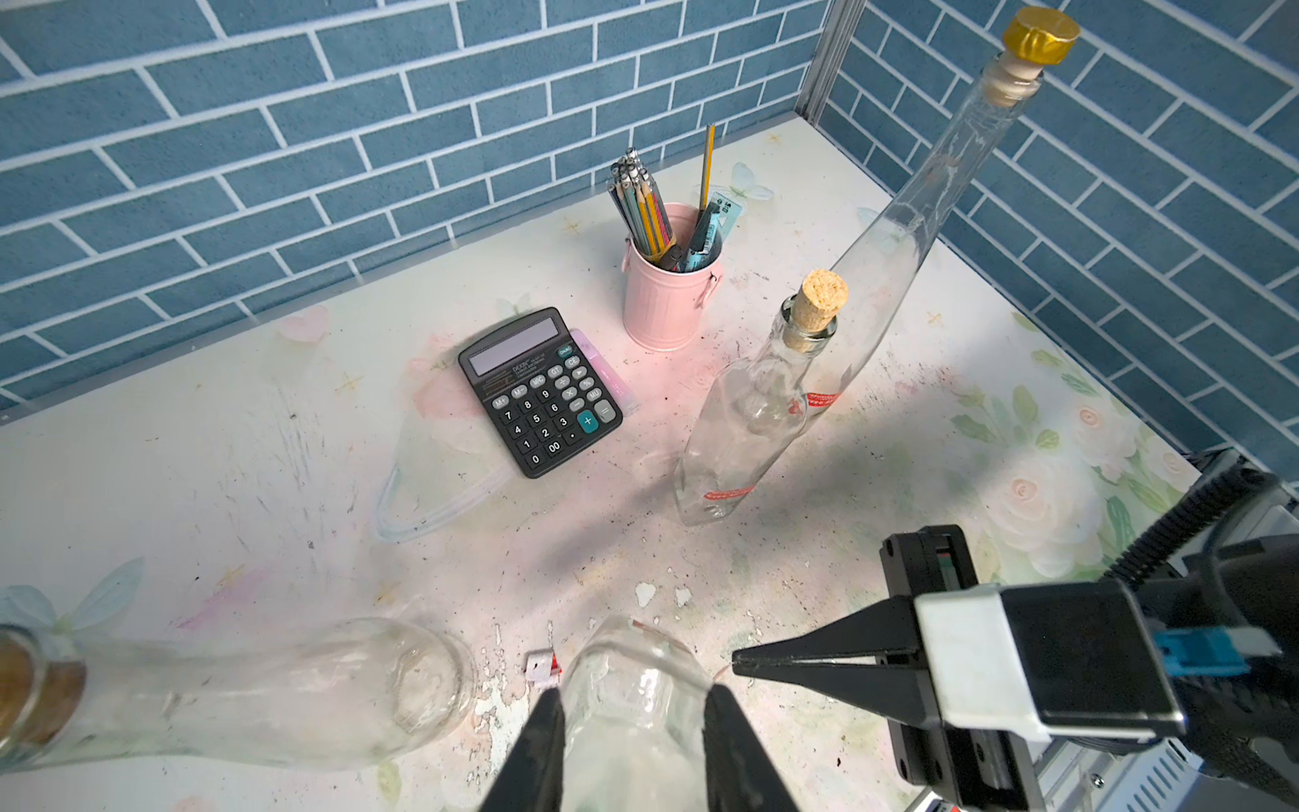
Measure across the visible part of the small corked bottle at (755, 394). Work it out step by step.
True size: about 6.3 cm
Edge pixels: (724, 369), (800, 431)
Apparent size = sqrt((800 - 724)^2 + (431 - 369)^2) = 98 px
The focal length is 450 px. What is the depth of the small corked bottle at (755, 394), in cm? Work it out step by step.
Depth = focal length * true size / apparent size = 450 * 6.3 / 98 = 28.9 cm
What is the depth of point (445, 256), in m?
0.566
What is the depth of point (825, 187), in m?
0.689
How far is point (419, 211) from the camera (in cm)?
53.9
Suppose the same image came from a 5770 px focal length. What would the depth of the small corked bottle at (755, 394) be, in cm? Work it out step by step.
Depth = focal length * true size / apparent size = 5770 * 6.3 / 98 = 370.9 cm
